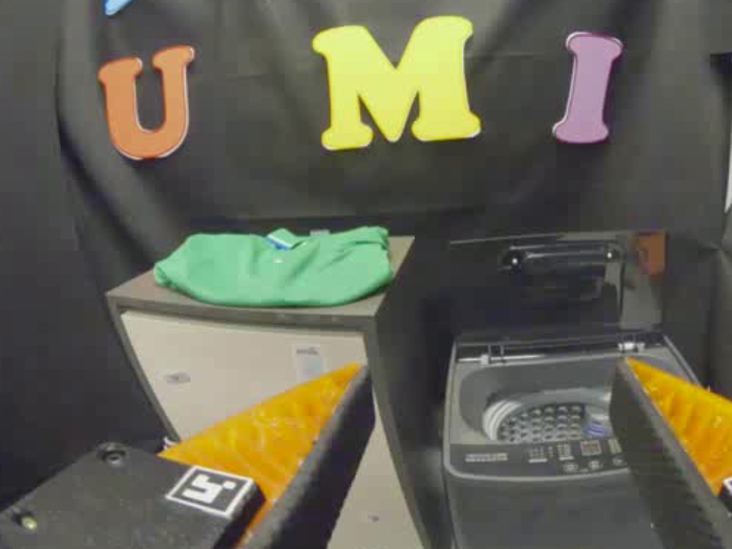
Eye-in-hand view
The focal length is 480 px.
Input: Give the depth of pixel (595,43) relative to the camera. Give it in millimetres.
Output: 864 millimetres
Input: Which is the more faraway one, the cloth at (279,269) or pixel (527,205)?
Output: pixel (527,205)
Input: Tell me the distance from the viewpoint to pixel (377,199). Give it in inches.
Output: 43.3 inches
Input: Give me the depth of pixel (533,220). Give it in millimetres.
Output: 1098 millimetres
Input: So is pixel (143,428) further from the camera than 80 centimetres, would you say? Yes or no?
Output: yes
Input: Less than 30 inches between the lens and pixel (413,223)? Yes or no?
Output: no
